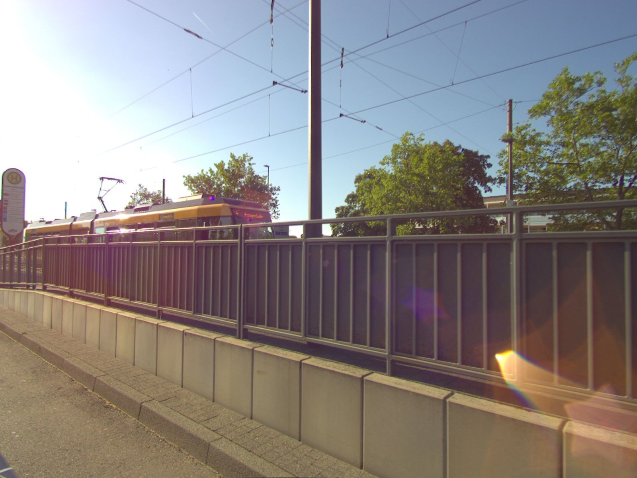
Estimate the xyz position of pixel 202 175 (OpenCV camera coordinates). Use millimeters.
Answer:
(-13492, -7178, 45139)

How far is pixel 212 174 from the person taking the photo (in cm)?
4617

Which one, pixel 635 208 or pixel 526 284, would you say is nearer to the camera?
pixel 526 284

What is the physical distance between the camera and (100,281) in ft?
17.1

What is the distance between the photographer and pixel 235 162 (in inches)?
1744

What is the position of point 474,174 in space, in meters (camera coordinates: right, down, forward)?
(13.70, -5.58, 36.34)

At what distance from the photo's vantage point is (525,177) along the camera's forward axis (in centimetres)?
2842

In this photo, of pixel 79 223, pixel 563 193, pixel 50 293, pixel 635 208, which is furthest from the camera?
pixel 635 208

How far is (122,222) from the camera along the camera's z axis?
61.3 ft

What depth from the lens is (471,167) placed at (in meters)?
36.4

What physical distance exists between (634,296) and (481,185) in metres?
37.7

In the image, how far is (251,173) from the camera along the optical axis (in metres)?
46.6

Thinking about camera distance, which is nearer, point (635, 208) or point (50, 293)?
point (50, 293)

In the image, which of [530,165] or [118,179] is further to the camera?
[530,165]

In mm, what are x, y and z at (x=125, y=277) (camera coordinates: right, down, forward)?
(-2381, 458, 4733)

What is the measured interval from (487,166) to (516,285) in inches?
1539

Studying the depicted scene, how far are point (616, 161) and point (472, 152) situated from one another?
47.1ft

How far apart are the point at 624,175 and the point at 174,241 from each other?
28.0m

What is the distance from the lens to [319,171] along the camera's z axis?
10.3ft

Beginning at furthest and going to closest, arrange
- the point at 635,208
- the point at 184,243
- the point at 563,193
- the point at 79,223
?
the point at 635,208, the point at 79,223, the point at 184,243, the point at 563,193

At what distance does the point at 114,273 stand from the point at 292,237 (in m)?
3.14

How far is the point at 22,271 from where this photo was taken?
25.9 ft

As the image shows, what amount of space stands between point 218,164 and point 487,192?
27.3 metres
